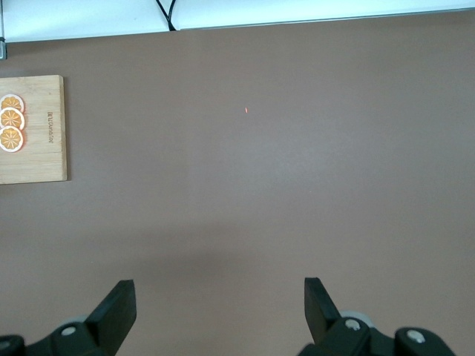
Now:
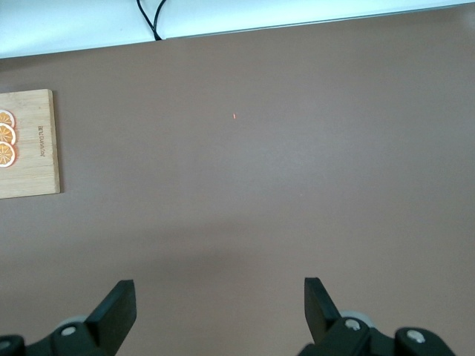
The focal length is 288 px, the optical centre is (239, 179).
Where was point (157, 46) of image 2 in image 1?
[171, 36]
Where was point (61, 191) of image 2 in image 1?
[68, 179]
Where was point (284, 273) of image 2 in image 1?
[290, 270]
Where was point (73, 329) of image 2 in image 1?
on the gripper
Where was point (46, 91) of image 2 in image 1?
[57, 77]
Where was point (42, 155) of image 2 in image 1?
[51, 141]
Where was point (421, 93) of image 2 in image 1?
[435, 94]
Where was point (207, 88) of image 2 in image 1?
[220, 81]
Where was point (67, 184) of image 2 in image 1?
[75, 172]
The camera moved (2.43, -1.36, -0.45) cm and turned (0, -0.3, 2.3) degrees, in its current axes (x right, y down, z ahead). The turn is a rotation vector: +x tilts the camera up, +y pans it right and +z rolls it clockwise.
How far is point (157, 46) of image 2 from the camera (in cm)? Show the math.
In image 1: (171, 36)
Lens distortion: small
Corrected for the turn = (171, 36) rotated by (0, 0.3, -2.3) degrees = (167, 39)
Parallax in x = 167 - 157 = 10 px
Pixels from centre = 167 - 239 = -72 px
Depth = (focal length · move right - pixels from centre · move ahead) / parallax = (288 · 2.43 - (-72) · (-0.45)) / 10 = (699.84 - 32.4) / 10 = 667.44 / 10 = 66.7 cm
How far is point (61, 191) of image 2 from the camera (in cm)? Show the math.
In image 1: (68, 179)
Lens distortion: small
Corrected for the turn = (68, 179) rotated by (0, 0.3, -2.3) degrees = (70, 186)
Parallax in x = 70 - 61 = 9 px, too small to triangulate
Depth by eye ≈ 65.6 cm
